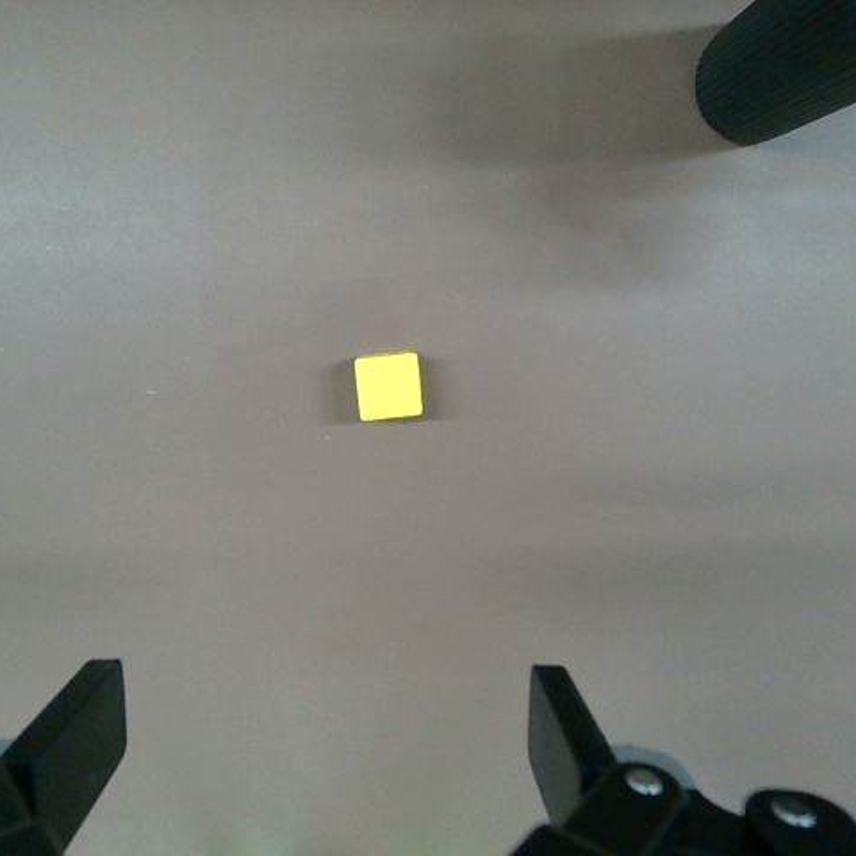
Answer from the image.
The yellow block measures 4.9 centimetres across.
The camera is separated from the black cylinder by 42.6 centimetres.
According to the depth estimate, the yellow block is 54.0 centimetres from the camera.
